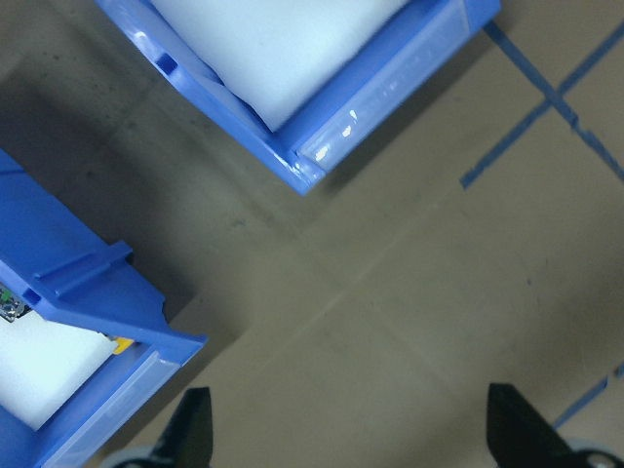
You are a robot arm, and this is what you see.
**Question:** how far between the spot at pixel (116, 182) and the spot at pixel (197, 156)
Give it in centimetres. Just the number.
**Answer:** 7.8

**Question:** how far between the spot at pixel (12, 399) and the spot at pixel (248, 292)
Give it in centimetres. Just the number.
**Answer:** 25.4

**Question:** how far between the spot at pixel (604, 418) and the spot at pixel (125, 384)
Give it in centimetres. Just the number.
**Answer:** 44.3

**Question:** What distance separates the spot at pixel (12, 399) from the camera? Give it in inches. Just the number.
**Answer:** 17.0

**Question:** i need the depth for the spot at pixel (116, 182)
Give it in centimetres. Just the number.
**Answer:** 40.5

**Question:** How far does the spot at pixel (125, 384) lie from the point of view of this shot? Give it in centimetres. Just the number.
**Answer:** 36.7

